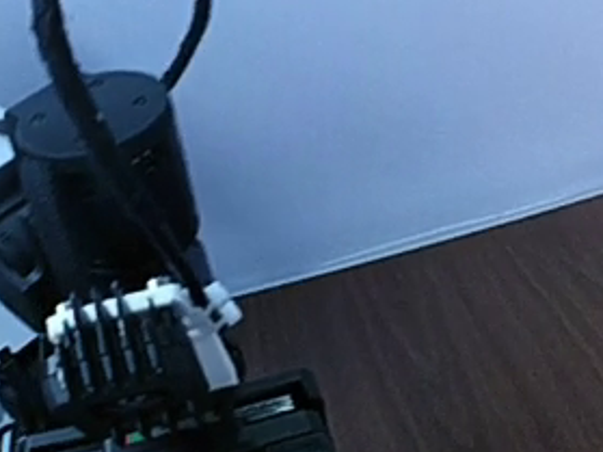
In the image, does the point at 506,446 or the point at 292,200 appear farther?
the point at 292,200

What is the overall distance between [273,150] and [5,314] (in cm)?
32.8

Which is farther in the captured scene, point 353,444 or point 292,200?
point 292,200

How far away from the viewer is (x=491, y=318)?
66.5cm

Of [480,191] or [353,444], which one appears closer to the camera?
[353,444]

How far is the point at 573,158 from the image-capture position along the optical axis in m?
0.813

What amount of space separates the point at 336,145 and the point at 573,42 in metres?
0.280

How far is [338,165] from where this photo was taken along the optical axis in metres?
0.740

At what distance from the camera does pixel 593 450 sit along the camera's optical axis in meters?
0.533

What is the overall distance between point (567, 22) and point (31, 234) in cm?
60.7

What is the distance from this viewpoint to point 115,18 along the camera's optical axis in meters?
0.608

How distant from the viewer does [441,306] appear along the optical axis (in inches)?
27.18

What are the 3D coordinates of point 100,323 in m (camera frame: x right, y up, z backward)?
(-0.049, -0.024, -0.173)

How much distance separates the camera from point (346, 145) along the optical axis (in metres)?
0.731

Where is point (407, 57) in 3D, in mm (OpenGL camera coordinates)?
(103, 162, -694)

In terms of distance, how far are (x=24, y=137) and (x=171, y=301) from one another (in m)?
0.099

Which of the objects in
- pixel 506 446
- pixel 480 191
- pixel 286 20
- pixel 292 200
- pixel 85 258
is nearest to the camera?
pixel 85 258

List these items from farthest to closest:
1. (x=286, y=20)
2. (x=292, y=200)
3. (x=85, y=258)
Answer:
(x=292, y=200) → (x=286, y=20) → (x=85, y=258)

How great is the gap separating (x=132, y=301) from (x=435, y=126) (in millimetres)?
608

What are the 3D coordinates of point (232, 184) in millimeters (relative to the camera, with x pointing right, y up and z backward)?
(-69, 41, -725)

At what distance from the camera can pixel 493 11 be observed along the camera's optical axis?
687 millimetres

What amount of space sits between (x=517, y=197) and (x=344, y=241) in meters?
0.212

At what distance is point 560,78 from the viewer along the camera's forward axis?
0.748 meters
